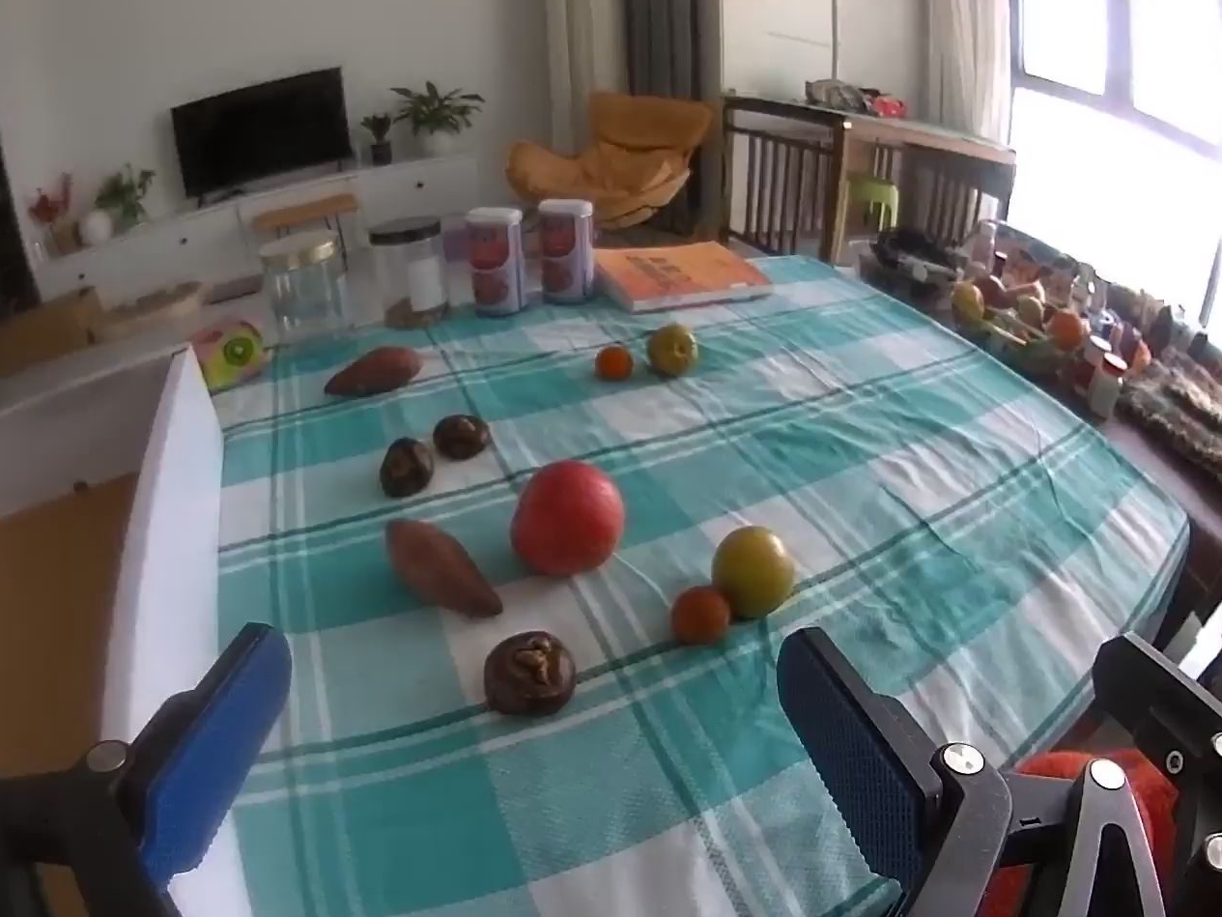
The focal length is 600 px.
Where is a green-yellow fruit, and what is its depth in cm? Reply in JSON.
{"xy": [754, 568], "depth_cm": 30.7}
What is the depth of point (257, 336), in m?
0.603
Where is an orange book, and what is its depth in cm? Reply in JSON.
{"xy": [684, 275], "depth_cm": 70.2}
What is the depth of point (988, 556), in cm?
33.1
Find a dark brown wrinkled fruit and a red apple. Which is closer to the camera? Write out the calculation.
Dark brown wrinkled fruit: at (528, 673), depth ≈ 27.5 cm
Red apple: at (566, 529), depth ≈ 32.7 cm
Depths: 27.5 < 32.7
Closer: dark brown wrinkled fruit
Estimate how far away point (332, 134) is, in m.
2.492
